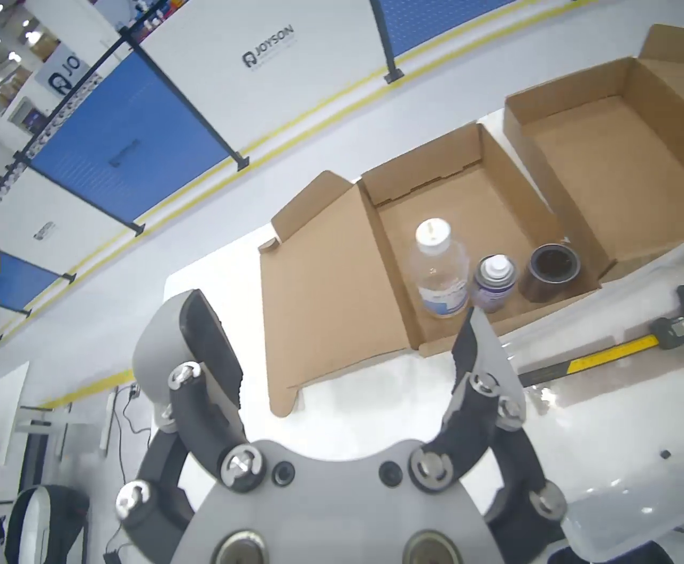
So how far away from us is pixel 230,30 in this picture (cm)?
156 centimetres
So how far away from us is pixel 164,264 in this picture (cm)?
225 centimetres
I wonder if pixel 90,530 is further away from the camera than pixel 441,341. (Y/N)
Y
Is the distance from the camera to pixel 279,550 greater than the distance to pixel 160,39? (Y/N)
N
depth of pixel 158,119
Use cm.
194 centimetres
